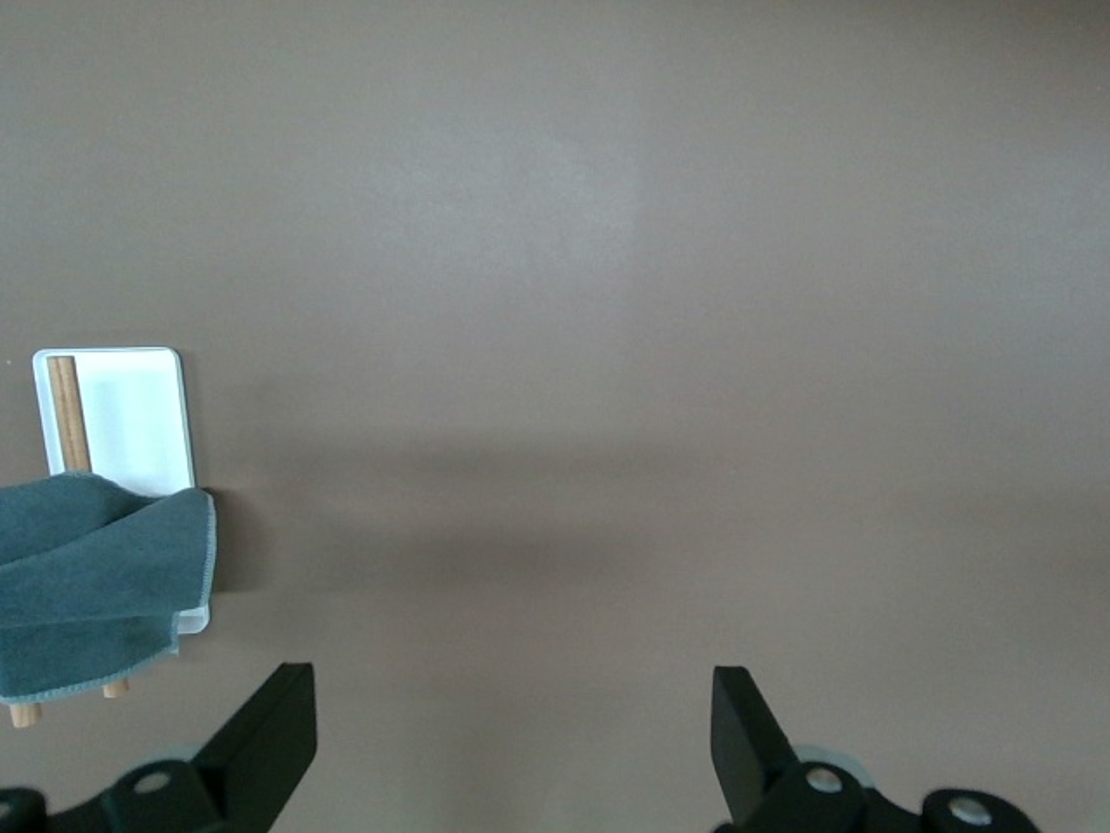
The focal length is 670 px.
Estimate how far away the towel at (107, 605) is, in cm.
46.5
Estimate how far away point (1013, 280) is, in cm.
57.1
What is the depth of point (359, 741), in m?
0.60
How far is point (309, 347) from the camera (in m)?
0.54
